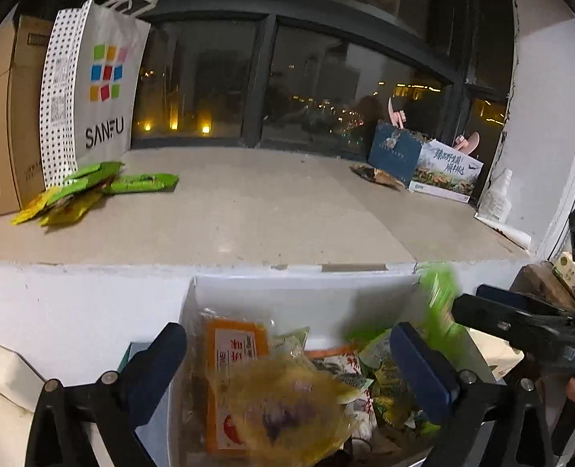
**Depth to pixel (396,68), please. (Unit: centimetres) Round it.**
63 centimeters

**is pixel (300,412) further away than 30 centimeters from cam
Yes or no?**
no

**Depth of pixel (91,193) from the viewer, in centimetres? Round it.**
29 centimeters

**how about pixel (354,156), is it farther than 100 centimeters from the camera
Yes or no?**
no

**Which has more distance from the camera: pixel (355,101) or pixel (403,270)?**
pixel (355,101)

